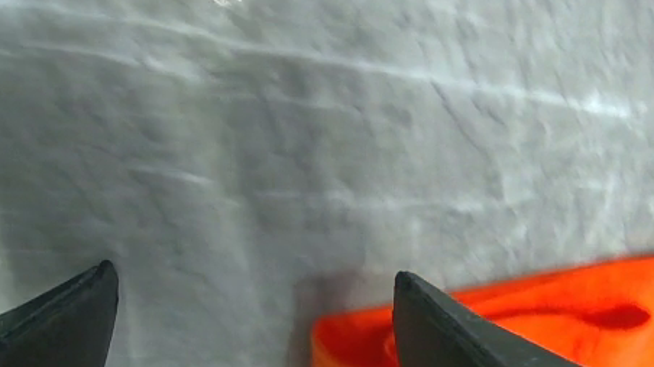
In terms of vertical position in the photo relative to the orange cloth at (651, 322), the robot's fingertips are further up.
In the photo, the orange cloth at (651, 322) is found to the right of the gripper.
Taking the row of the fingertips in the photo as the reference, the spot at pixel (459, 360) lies below it.
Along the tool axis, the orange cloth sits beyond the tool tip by 2.6 centimetres.
